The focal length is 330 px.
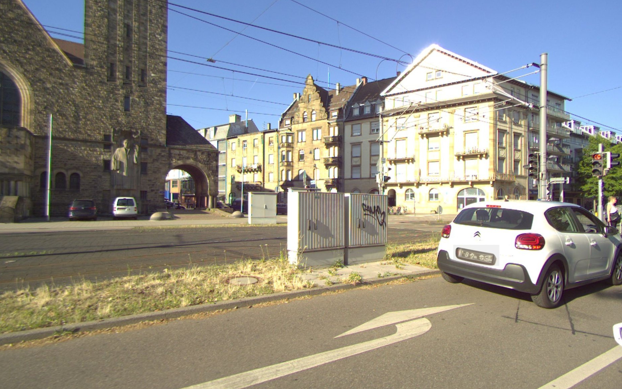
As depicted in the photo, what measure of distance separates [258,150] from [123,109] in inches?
1481

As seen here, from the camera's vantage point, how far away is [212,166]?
3592 cm

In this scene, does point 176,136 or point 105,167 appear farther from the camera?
point 176,136

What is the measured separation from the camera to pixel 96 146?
100 ft

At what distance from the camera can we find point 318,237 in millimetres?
6365

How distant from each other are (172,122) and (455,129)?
37739 mm

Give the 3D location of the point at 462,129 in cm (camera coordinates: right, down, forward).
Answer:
(2152, -886, 4689)

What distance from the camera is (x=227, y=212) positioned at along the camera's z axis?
32.4 meters

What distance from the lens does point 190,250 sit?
8.59 meters

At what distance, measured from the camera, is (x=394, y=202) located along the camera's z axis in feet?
171

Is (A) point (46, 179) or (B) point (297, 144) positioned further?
(B) point (297, 144)

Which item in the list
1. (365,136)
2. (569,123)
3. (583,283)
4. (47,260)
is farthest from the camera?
(569,123)

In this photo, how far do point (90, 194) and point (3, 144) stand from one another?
285 inches

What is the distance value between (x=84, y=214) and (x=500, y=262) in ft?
94.2

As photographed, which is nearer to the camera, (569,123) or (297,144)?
(297,144)

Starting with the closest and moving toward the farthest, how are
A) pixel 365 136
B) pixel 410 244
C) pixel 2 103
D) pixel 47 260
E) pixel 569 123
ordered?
1. pixel 47 260
2. pixel 410 244
3. pixel 2 103
4. pixel 365 136
5. pixel 569 123

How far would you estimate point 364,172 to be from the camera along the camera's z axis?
5538cm

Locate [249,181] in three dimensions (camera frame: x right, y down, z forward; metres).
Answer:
(-13.18, -2.75, 69.90)

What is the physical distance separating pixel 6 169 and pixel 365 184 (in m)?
44.2

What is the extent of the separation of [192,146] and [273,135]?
32.9m

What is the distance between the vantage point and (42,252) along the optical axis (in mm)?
7970

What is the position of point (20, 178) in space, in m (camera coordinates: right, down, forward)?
(-22.71, -1.20, 25.73)

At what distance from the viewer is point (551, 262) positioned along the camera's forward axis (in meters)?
4.75
